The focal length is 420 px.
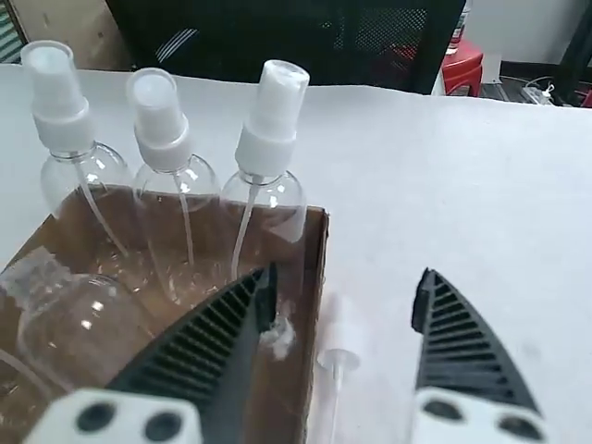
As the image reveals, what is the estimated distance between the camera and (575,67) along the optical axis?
4.315 feet

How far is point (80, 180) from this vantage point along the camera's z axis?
0.194 m

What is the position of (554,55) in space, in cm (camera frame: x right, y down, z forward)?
(90.1, -60.0, 150.3)

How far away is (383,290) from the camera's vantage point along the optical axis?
0.272 m

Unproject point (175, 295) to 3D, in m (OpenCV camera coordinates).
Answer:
(-0.079, 0.045, 0.256)

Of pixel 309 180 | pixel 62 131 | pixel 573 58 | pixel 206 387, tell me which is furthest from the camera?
pixel 573 58

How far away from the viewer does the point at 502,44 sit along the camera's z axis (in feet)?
4.973

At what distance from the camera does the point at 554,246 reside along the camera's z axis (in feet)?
0.992

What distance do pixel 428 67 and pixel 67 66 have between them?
0.431 m

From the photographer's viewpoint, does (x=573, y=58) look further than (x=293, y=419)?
Yes

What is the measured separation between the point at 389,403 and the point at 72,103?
204mm

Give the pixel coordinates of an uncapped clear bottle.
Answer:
(69, 319)

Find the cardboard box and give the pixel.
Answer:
(316, 242)

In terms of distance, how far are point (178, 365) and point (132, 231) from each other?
0.612ft

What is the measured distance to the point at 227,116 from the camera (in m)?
0.413

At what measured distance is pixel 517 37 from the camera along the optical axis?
1488mm

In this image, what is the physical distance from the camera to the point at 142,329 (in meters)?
0.236

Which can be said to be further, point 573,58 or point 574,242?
point 573,58

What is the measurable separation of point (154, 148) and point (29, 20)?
0.912 meters
